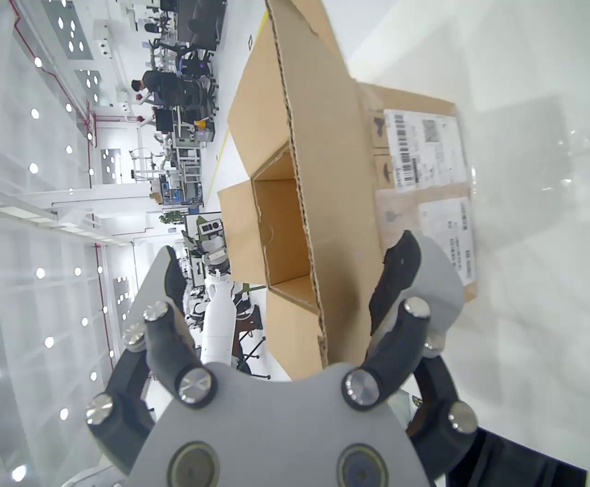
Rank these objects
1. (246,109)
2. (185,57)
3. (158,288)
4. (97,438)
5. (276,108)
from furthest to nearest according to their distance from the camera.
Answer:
(185,57) > (246,109) > (276,108) > (158,288) > (97,438)

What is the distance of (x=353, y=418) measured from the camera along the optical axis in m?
0.052

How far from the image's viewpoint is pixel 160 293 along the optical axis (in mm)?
88

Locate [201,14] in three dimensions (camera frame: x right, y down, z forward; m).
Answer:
(-1.149, -3.086, 2.810)

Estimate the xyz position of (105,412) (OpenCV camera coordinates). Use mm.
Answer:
(-51, 50, 57)

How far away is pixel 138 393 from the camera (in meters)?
0.069

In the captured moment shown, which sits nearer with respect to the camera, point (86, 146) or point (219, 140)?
point (219, 140)

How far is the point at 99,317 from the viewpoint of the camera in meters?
5.926

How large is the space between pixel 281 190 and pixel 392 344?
442mm

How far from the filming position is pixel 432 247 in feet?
0.280

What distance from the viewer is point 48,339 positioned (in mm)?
4113

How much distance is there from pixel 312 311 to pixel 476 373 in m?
0.234

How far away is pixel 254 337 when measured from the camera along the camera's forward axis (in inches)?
126.31

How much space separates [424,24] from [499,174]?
0.223 metres

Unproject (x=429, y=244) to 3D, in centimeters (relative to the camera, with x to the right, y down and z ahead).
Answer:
(6.0, 0.4, 8.7)

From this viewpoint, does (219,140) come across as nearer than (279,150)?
No

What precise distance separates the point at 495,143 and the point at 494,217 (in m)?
0.080

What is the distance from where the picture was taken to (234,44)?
2694mm

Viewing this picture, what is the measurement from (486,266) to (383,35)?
0.365 metres

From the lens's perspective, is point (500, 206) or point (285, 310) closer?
point (500, 206)

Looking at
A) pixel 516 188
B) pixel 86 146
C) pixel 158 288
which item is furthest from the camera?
pixel 86 146

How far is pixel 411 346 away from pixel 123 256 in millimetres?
8070

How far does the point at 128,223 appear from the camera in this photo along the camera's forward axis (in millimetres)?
6511
